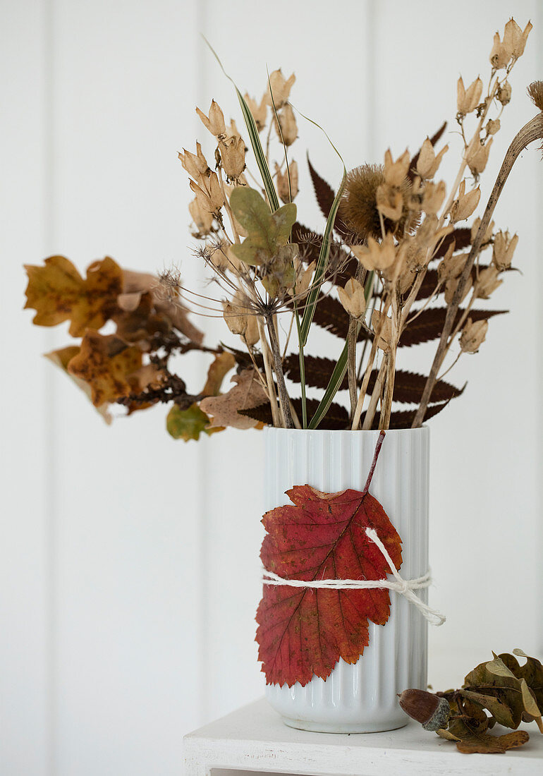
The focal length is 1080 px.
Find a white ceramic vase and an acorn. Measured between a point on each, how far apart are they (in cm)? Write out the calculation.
White ceramic vase: pixel (405, 625), depth: about 55.8 cm
Acorn: pixel (426, 708), depth: about 53.1 cm
Difference across the image: about 3.6 cm
Depth difference = 55.8 - 53.1 = 2.7 cm
Distance = sqrt(difference across the image^2 + depth difference^2) = sqrt(3.6^2 + 2.7^2) = 4.5 cm
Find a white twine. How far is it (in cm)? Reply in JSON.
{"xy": [371, 584], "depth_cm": 54.5}
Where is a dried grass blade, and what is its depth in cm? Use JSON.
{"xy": [254, 140], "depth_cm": 55.0}
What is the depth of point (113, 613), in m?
0.825
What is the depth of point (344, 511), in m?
0.548
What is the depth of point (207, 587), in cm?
80.8
